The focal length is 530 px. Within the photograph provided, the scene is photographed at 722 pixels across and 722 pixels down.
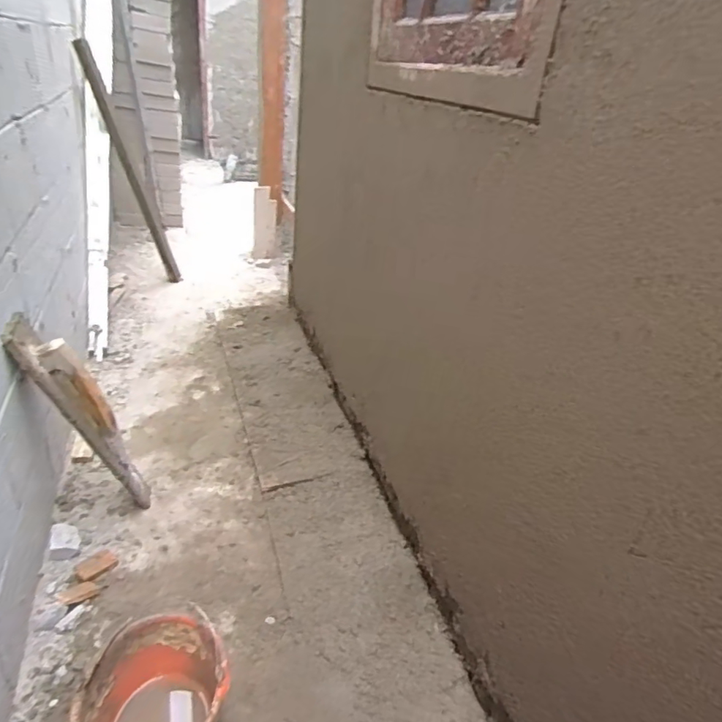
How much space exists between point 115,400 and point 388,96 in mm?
1230

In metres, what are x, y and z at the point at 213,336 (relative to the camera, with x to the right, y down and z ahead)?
(-0.590, -0.094, 2.090)

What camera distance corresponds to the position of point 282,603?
43.65 inches

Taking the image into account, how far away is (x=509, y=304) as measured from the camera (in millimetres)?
816

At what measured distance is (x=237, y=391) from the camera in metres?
1.769

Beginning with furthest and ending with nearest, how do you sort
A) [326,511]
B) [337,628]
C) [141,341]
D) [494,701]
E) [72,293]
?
[141,341] > [72,293] > [326,511] > [337,628] > [494,701]

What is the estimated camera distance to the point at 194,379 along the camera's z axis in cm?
182.5

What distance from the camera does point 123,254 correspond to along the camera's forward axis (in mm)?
2637

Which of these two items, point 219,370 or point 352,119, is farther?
point 219,370

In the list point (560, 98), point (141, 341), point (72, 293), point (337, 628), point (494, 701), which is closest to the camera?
point (560, 98)

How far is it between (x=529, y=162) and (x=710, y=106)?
25.6 cm

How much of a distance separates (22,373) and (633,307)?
3.438ft

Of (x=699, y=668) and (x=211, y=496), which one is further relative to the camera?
(x=211, y=496)

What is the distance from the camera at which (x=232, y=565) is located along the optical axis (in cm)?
119.3

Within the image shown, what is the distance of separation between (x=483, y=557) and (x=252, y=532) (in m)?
0.592

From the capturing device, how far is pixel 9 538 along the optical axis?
88.9 centimetres

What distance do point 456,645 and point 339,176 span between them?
124.2cm

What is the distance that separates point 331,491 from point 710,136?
1118mm

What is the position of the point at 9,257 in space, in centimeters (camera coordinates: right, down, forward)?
(-67.6, -19.9, 100.1)

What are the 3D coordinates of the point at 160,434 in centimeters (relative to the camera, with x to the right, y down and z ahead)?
(-60.6, 22.4, 156.8)

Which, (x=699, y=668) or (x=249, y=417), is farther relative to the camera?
(x=249, y=417)

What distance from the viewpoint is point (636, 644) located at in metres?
0.619

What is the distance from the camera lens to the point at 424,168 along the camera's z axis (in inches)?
41.40
